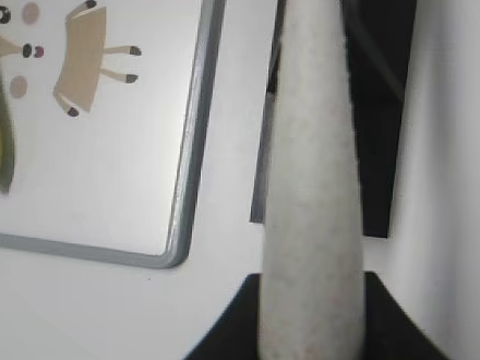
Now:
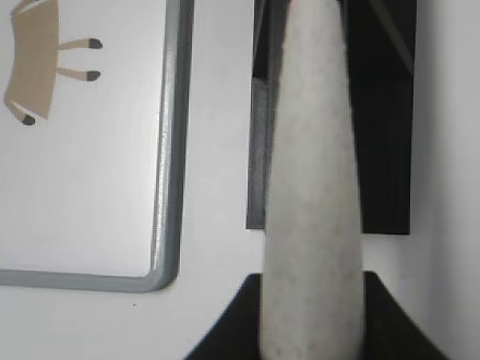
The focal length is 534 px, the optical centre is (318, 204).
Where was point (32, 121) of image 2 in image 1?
[76, 113]
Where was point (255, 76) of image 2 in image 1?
[269, 91]
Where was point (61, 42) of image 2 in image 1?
[106, 46]
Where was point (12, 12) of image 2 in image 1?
[67, 17]
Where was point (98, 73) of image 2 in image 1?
[136, 77]
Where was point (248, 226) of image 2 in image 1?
[251, 219]
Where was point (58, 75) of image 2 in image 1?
[101, 75]
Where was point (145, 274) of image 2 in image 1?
[161, 253]
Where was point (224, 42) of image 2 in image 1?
[245, 59]
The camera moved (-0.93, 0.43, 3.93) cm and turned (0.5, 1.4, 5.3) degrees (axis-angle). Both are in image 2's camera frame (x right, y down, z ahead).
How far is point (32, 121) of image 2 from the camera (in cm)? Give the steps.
Match in image 1: (76, 113)
Lens distortion: small
Without the rotation = (76, 113) rotated by (-0.5, -1.4, -5.3) degrees = (53, 140)
Disparity in x = 53 − 32 = 21 px
Pixels from centre = 53 − 318 = -265 px
Depth = (focal length × move right − pixels from centre × move ahead) / disparity = (534 × (-0.93) − (-265) × 3.93) / 21 = (-496.62 − (-1041.45)) / 21 = 544.83 / 21 = 25.9 cm
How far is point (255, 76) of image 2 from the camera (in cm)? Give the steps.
Match in image 1: (269, 91)
Lens distortion: small
Without the rotation = (269, 91) rotated by (-0.5, -1.4, -5.3) degrees = (246, 101)
Disparity in y = 101 − 76 = 25 px
Pixels from centre = 101 − 204 = -103 px
Depth = (focal length × move down − pixels from centre × move ahead) / disparity = (534 × 0.43 − (-103) × 3.93) / 25 = (229.62 − (-404.79)) / 25 = 634.41 / 25 = 25.4 cm
